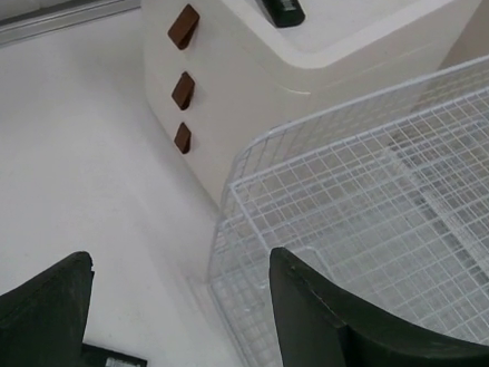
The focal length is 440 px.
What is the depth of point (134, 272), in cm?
48.3
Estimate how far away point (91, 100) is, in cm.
61.1
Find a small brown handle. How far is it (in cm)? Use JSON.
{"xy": [185, 26], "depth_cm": 38.1}
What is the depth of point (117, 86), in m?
0.628
